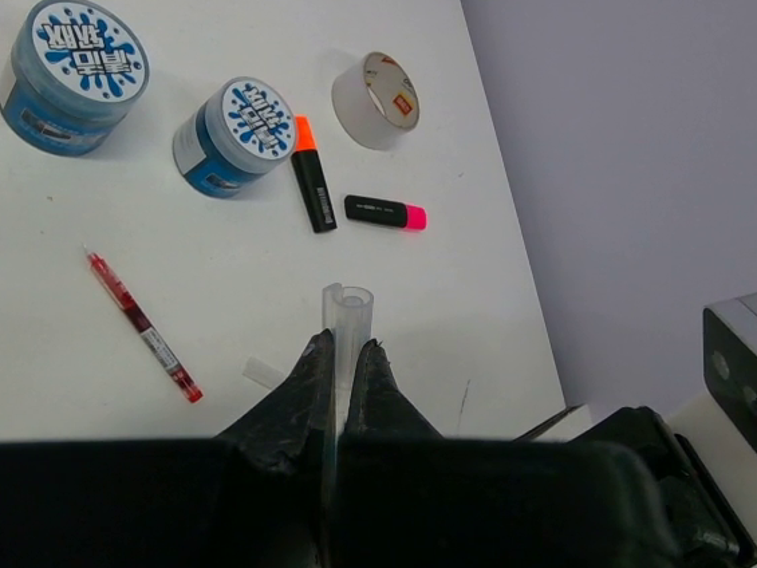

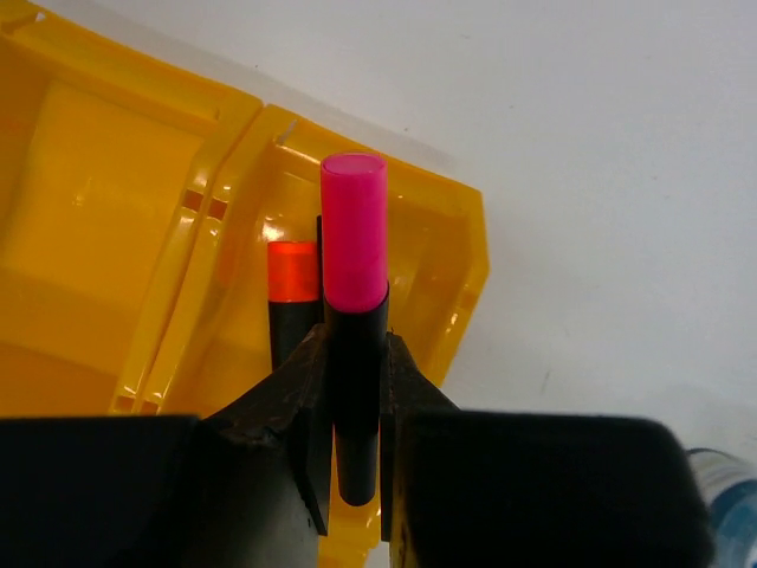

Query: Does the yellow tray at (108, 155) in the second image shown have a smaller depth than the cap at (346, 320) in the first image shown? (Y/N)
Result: N.
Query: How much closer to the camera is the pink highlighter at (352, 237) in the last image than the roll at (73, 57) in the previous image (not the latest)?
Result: 18.1 centimetres.
